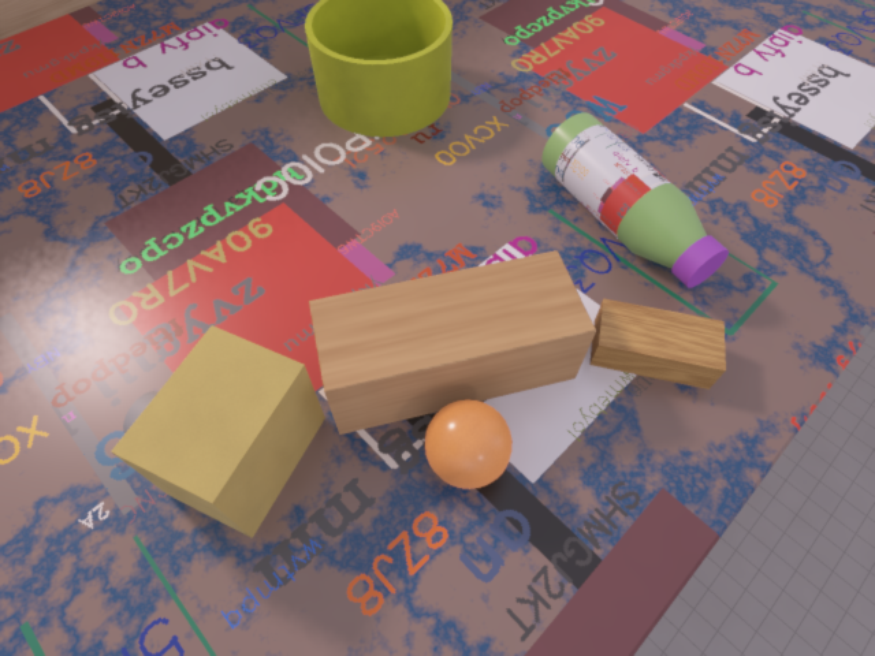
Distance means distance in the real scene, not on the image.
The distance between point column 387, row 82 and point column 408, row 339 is 21.5 cm.
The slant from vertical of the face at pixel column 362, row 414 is 0 degrees.
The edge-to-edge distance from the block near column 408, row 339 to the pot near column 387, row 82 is 17.6 cm.
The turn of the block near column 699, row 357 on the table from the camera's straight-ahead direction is 77 degrees.
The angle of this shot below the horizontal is 57 degrees.
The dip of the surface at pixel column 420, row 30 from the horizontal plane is 90 degrees.
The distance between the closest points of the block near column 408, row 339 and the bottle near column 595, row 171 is 6.4 cm.
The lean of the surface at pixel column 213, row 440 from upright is 90 degrees.
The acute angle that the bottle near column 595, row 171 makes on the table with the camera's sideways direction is 59 degrees.
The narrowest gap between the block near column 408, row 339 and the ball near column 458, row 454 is 0.8 cm.
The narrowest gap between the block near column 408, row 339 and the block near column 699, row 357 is 1.1 cm.
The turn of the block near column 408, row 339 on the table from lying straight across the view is 15 degrees.
